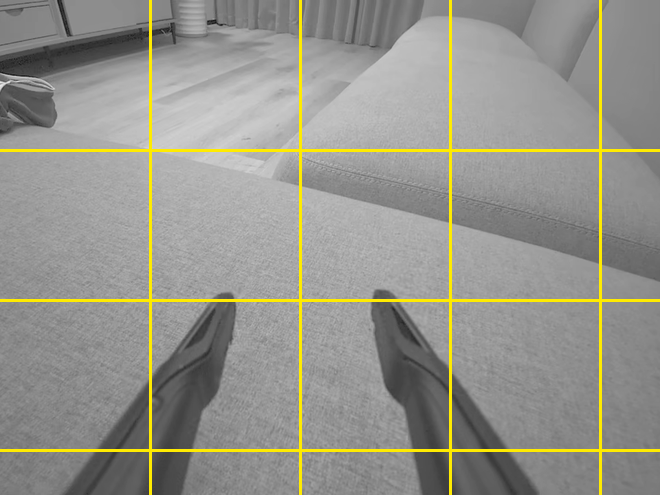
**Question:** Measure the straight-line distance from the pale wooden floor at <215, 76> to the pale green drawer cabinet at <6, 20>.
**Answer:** 0.99 m

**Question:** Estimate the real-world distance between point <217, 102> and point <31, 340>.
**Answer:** 1.69 m

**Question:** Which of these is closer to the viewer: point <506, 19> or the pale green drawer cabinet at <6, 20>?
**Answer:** the pale green drawer cabinet at <6, 20>

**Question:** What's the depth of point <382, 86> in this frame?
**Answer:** 0.68 m

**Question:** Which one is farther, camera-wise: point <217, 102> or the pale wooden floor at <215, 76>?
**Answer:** the pale wooden floor at <215, 76>

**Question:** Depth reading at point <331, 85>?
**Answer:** 2.03 m

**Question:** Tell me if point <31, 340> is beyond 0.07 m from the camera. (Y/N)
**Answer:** Y

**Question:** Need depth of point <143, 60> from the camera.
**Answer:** 2.10 m

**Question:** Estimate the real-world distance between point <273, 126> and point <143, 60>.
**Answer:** 1.33 m

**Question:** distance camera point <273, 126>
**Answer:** 1.44 m

